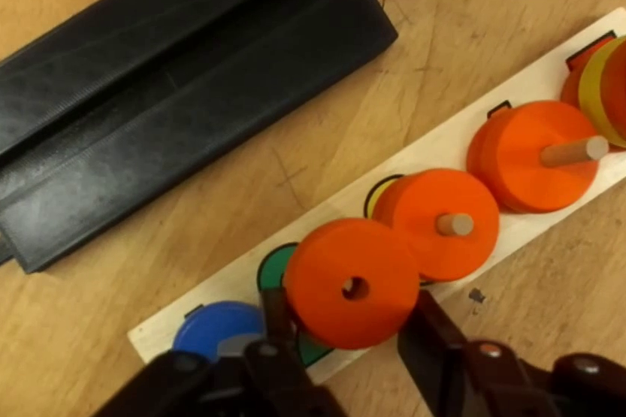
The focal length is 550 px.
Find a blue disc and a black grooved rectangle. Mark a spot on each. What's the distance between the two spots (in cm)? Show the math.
Blue disc: pixel (219, 321), depth ≈ 17.2 cm
Black grooved rectangle: pixel (179, 135), depth ≈ 18.4 cm
Difference across the image ≈ 6.2 cm
Depth difference = 18.4 - 17.2 = 1.2 cm
Straight-line distance = √(difference across the image² + depth difference²) = √(6.2² + 1.2²) = 6.3 cm
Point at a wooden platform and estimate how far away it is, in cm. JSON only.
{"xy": [436, 150], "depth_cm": 19.3}
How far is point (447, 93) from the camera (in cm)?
20.5
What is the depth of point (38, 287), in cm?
19.5
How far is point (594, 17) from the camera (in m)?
0.209
